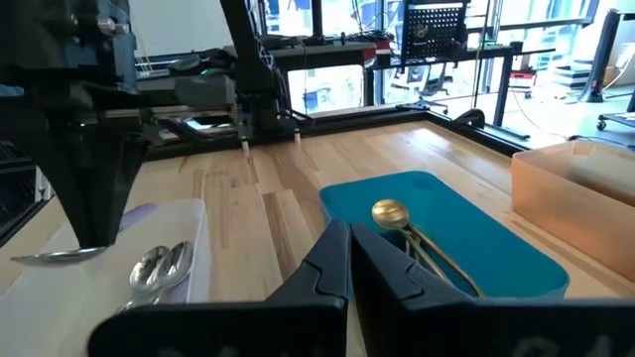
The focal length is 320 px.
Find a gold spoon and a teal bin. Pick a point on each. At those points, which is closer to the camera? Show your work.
Gold spoon: pixel (391, 216), depth ≈ 33.0 cm
Teal bin: pixel (512, 272), depth ≈ 24.5 cm
Comparison: 24.5 < 33.0
Answer: teal bin
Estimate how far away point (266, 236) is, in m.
0.373
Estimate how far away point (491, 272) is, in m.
0.267
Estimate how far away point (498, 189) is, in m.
0.440
